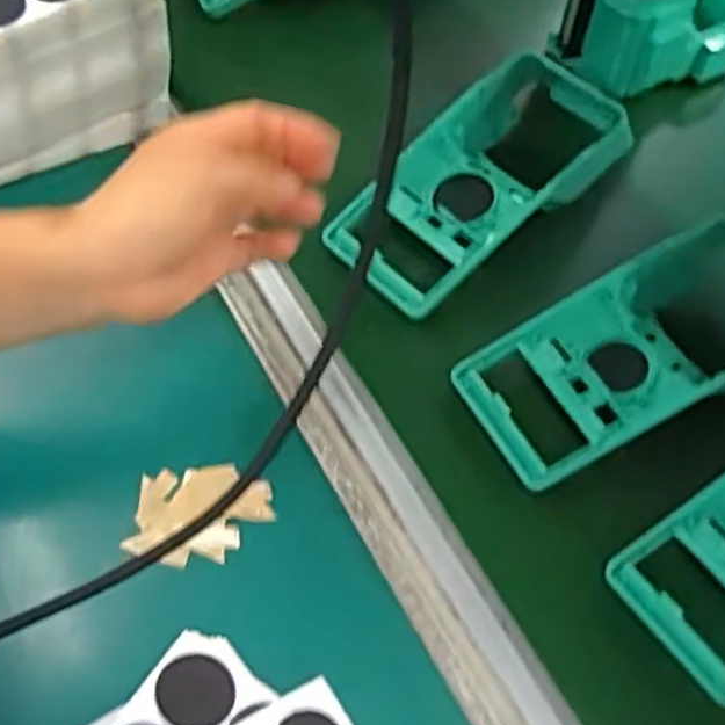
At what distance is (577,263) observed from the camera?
575mm

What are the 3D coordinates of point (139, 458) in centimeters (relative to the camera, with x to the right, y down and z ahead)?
(-12.1, 5.3, 47.2)

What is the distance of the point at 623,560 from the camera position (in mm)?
440

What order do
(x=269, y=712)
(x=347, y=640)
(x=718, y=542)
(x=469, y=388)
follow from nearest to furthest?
(x=269, y=712)
(x=347, y=640)
(x=718, y=542)
(x=469, y=388)

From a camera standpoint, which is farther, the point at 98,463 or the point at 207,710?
the point at 98,463

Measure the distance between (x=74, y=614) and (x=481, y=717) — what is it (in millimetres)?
193

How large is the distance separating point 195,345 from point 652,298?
0.266 meters

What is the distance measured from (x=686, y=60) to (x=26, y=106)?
42.1 centimetres

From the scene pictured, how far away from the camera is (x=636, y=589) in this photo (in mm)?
434

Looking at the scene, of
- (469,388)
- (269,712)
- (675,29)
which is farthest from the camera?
(675,29)

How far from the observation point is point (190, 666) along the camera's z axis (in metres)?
0.375

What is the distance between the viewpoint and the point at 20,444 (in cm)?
46.3

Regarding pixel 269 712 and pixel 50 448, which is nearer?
pixel 269 712

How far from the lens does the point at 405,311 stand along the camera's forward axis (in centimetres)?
52.2

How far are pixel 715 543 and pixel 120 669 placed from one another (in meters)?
0.286

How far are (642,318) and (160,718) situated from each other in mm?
338

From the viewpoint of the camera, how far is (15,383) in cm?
47.7

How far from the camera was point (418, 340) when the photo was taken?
1.722 ft

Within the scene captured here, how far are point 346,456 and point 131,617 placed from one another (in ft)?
0.454

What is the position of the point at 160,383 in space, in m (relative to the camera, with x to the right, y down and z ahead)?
(-0.113, 0.012, 0.491)

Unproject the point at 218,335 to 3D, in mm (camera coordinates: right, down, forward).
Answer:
(-82, -14, 500)

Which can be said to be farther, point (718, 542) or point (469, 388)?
point (469, 388)

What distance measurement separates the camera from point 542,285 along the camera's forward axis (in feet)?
1.853
